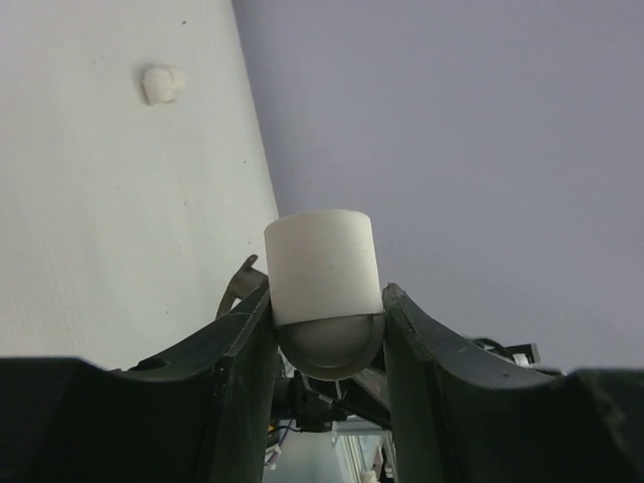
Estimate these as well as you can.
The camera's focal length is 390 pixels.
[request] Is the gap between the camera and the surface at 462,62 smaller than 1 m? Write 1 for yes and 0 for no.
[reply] 1
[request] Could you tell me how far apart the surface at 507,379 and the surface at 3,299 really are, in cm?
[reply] 37.1
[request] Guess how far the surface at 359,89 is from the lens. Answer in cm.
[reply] 78.6
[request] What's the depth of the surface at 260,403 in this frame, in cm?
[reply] 11.3
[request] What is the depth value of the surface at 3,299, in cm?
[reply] 30.3
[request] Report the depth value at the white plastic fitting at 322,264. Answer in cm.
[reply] 12.0
